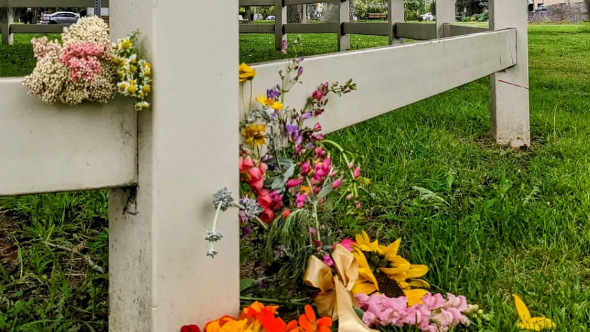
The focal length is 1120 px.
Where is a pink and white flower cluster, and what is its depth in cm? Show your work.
Location: (416, 313)
Opposite edges: (361, 307), (472, 312)
Span in pixels = √((472 − 361)² + (312 − 307)²) = 111 px
Actual span ≈ 14.1 cm
Distance = focal length × actual span / span in pixels = 1120 × 14.1 / 111 = 142.3 cm
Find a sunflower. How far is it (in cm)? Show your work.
Location: (387, 270)
Opposite edges: (353, 249), (424, 294)
Span in pixels = √((424 − 353)² + (294 − 249)²) = 84 px
Actual span ≈ 11.4 cm
Distance = focal length × actual span / span in pixels = 1120 × 11.4 / 84 = 152.0 cm
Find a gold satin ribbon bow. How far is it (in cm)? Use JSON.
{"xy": [344, 308], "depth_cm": 135.8}
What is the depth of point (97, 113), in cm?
120.9
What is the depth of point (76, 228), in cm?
178.7
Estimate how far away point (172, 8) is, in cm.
122.2
